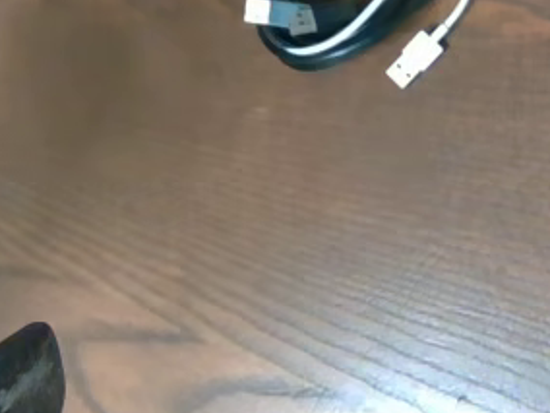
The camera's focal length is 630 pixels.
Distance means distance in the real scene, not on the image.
Question: I'd like to know the distance between the spot at (6,24) and the spot at (277,16). Roughly is fine.
Answer: 268 millimeters

Question: How far back from the lens is the spot at (328,287)? Roughly is fine.
Answer: 306 millimeters

Question: Between the spot at (227,210) and the spot at (6,24), which is nearer the lens?
Answer: the spot at (227,210)

Question: Compute the norm of the vector from the spot at (0,278) to the spot at (328,287). Roughly is fine.
Answer: 252 millimeters

Question: What's the straight distance from the spot at (169,367) over to the spot at (227,210)? Roughly is fine.
Answer: 92 millimeters

Question: Check which of the spot at (374,78) and the spot at (0,278) is farther from the camera.
Answer: the spot at (0,278)

